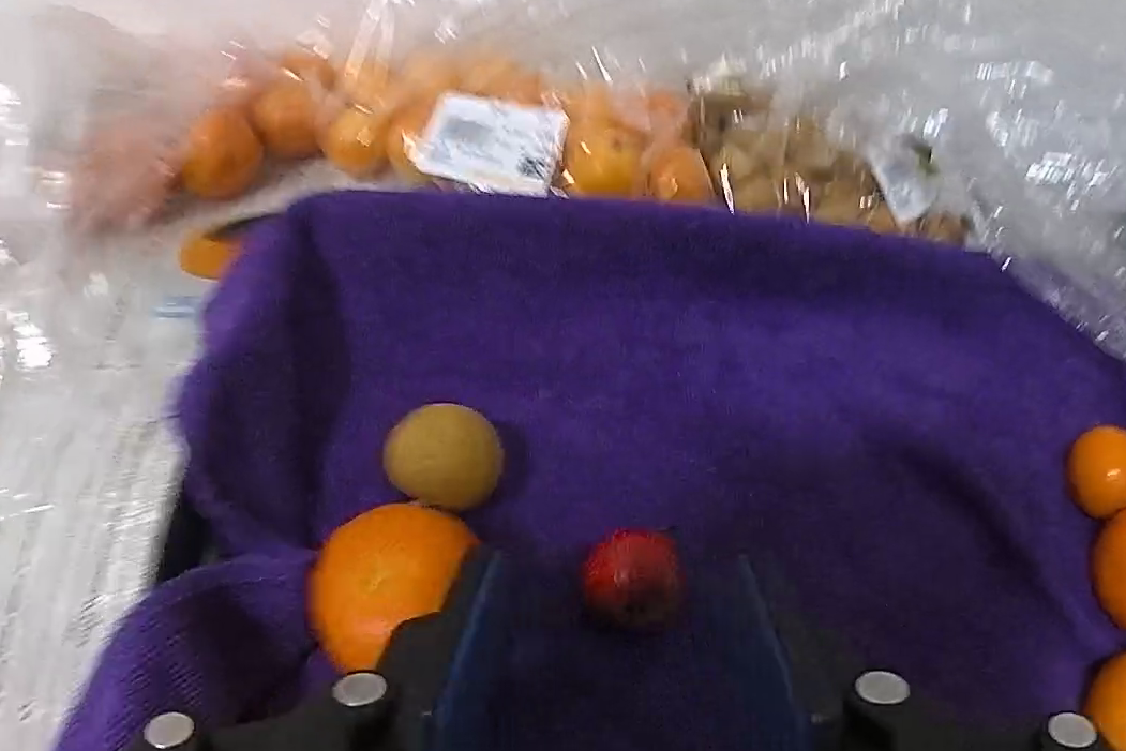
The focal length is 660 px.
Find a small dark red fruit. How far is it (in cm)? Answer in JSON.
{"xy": [632, 582], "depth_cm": 13.7}
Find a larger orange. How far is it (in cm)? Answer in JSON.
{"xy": [389, 568], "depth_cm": 12.0}
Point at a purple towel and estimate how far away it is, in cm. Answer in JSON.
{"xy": [858, 408], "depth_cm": 20.7}
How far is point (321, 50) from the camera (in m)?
0.254
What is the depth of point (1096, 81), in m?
0.211
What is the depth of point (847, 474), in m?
0.189
